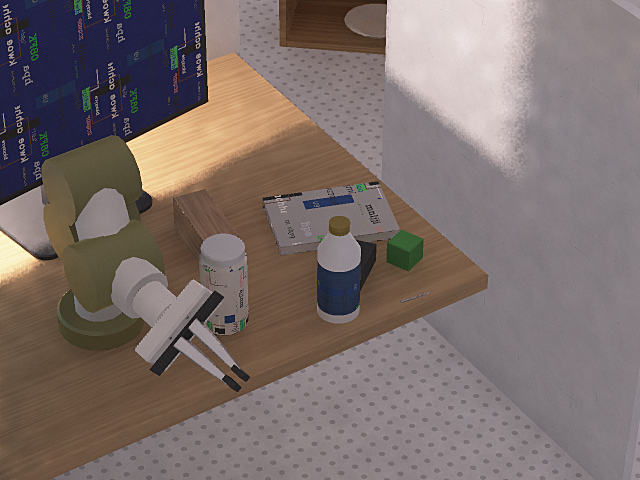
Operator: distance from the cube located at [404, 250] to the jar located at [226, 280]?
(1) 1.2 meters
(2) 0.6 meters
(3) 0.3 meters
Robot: (3) 0.3 meters
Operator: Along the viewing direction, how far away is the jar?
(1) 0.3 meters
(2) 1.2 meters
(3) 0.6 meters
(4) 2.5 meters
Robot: (4) 2.5 meters
